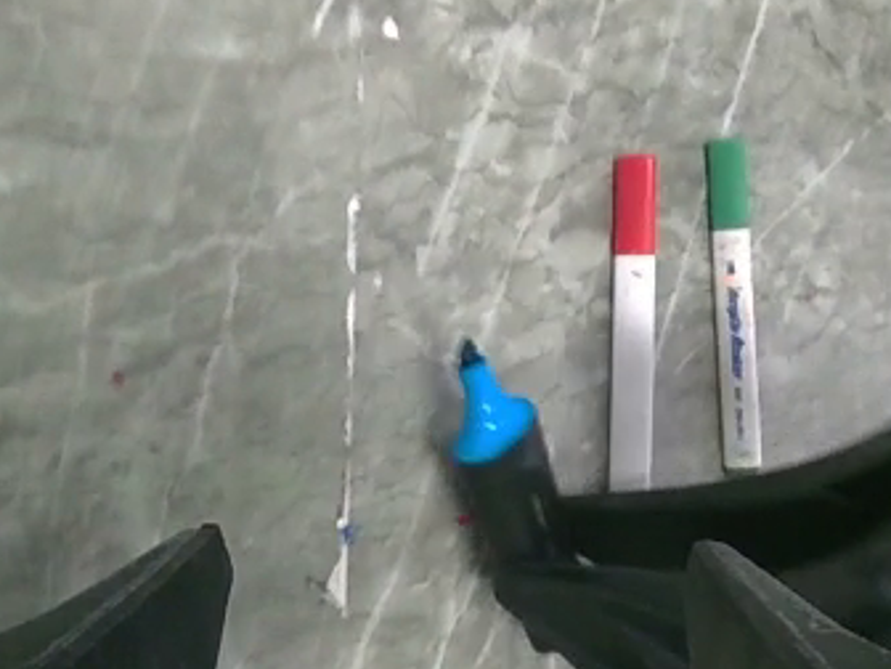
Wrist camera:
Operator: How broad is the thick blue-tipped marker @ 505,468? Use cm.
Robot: 2.2 cm
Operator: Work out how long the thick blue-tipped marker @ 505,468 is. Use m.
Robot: 0.060 m
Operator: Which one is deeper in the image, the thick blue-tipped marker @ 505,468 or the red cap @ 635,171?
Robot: The red cap
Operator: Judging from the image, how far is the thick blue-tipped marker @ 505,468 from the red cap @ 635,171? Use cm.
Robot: 11.2 cm
